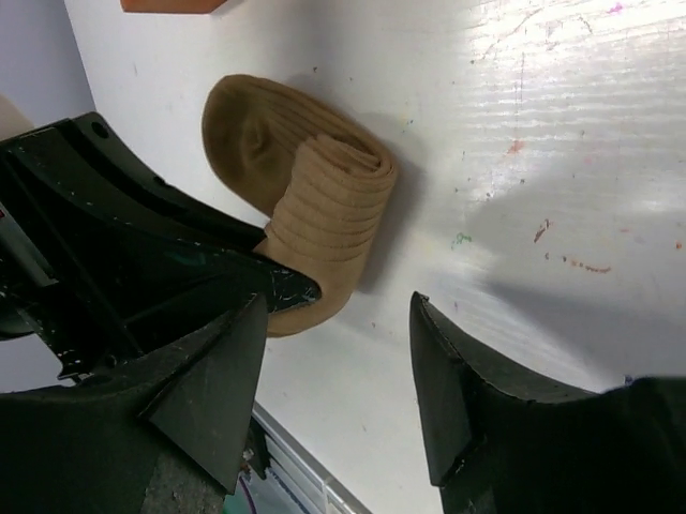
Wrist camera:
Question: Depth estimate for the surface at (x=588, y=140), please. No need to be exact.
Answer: 11 centimetres.

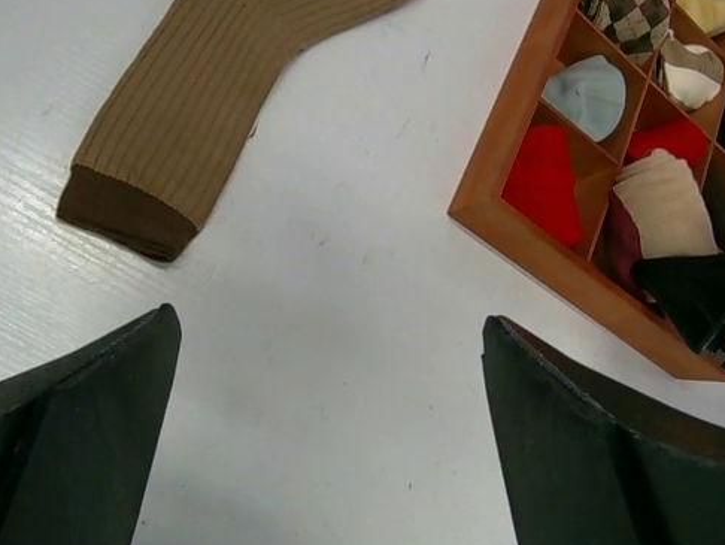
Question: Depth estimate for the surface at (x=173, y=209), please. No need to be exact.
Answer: 32 centimetres.

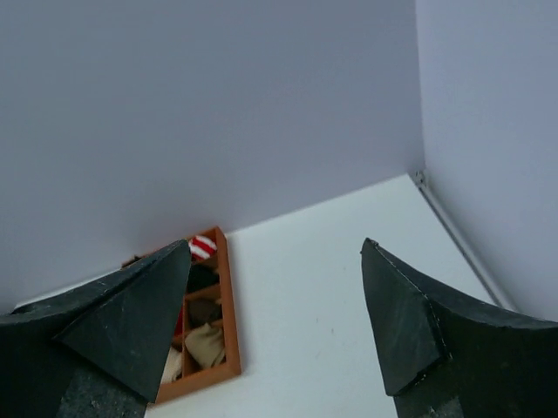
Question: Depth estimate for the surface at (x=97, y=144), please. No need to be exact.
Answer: 66 centimetres.

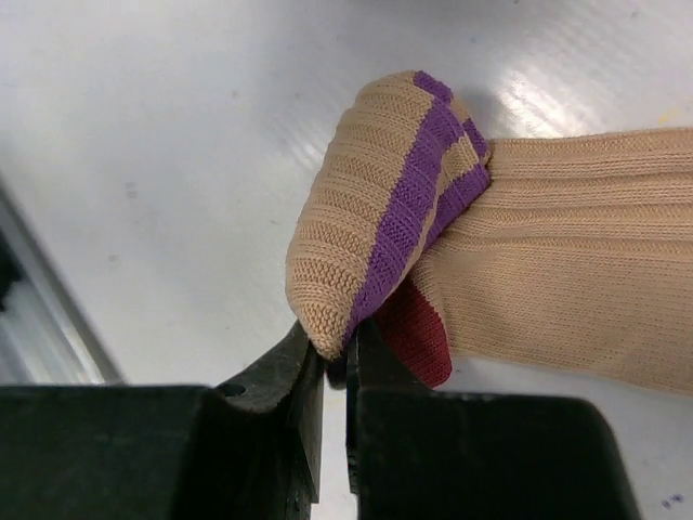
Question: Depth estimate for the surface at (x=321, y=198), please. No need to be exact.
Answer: 12 centimetres.

